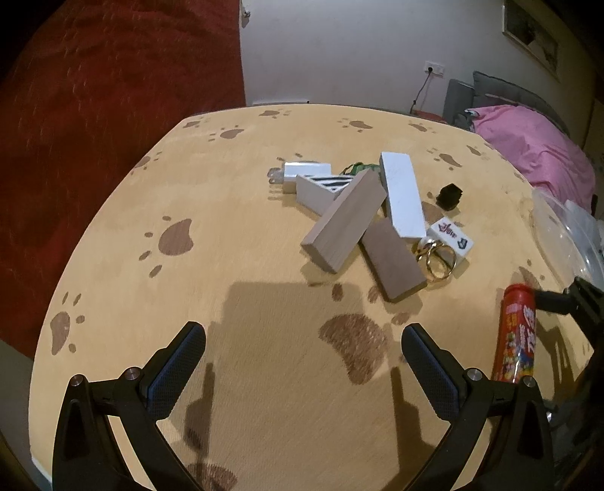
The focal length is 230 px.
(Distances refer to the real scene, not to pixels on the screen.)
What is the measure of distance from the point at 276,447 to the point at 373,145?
35.5cm

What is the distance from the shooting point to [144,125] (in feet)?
1.020

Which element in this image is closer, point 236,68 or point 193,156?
point 193,156

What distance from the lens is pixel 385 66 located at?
115.8cm

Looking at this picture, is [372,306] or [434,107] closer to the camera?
[372,306]

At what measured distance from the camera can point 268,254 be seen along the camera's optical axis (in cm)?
17.5

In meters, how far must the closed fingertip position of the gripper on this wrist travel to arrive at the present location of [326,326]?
0.020

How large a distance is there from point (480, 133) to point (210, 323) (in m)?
1.777

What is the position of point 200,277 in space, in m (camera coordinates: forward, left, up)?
(0.161, 0.076, -0.016)

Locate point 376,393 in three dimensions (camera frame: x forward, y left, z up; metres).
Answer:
(0.113, -0.043, -0.079)

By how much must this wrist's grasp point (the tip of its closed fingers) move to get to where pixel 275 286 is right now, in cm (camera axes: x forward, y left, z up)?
(2.7, 1.8, 1.4)

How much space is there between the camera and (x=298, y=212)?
0.205 metres

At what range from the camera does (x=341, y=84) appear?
1293mm

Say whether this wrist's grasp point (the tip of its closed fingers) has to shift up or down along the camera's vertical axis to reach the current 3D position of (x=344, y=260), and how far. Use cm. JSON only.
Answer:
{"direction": "up", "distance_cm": 3.2}

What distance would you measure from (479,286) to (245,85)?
1755 millimetres

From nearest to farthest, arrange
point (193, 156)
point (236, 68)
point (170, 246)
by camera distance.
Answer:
1. point (170, 246)
2. point (193, 156)
3. point (236, 68)

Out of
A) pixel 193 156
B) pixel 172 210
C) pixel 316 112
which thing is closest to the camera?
pixel 172 210

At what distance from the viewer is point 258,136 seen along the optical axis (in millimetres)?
316

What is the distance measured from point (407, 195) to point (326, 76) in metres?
1.602

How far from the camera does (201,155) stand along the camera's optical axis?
285 mm

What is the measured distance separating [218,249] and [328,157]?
180mm

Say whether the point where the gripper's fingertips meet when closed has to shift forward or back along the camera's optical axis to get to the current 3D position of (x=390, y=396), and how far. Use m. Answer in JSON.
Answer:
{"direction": "back", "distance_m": 0.019}

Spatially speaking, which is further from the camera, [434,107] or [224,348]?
[434,107]

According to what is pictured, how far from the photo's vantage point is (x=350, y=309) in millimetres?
148

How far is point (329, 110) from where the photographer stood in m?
0.403

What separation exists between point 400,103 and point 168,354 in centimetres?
192.2

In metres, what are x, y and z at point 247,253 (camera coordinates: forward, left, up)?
(0.176, 0.042, 0.002)
